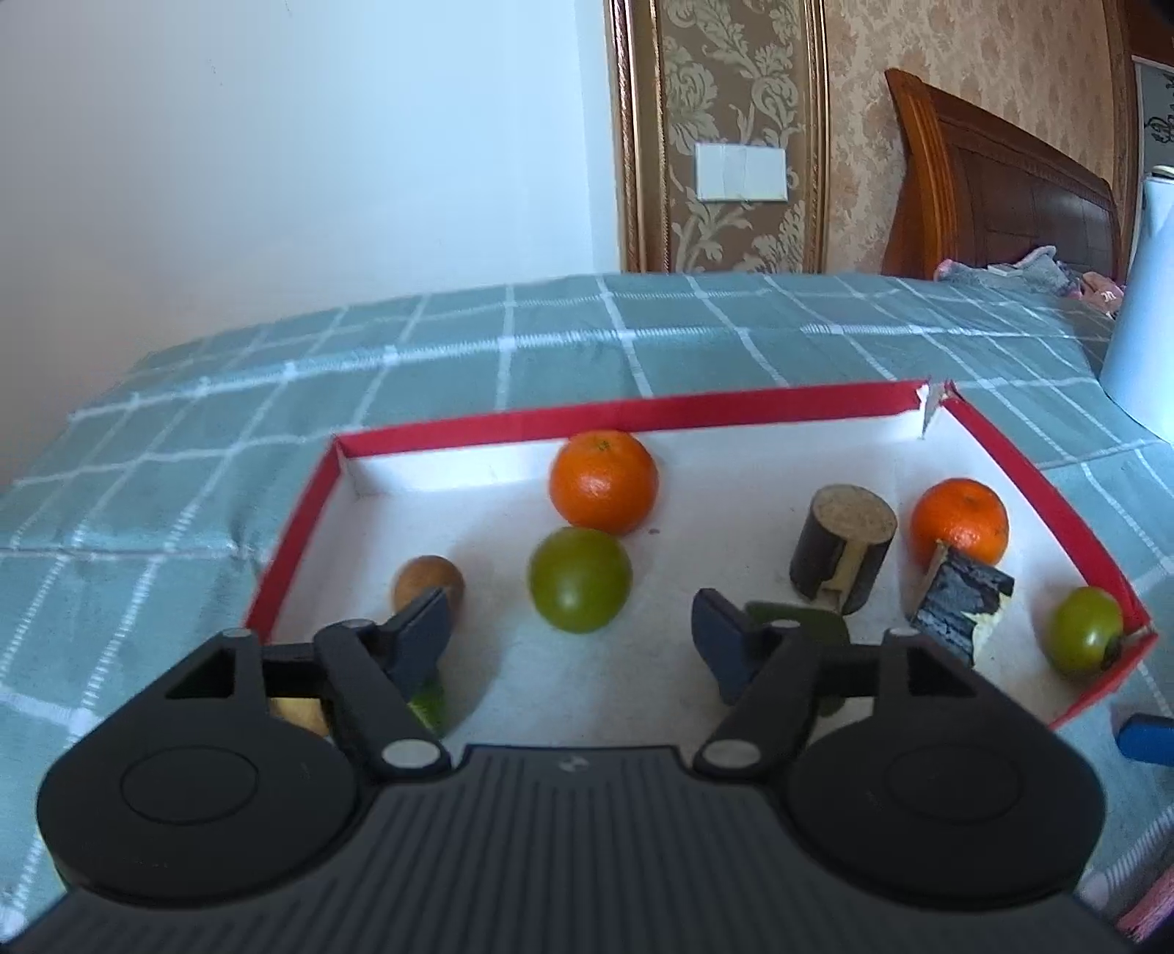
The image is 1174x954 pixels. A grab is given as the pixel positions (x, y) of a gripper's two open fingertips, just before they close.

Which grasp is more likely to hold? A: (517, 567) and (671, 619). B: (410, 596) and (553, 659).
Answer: A

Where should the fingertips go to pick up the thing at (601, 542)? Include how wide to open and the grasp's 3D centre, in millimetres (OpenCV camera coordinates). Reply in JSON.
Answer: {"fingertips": [[496, 572], [674, 648]], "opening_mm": 71, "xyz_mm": [2, 49, 181]}

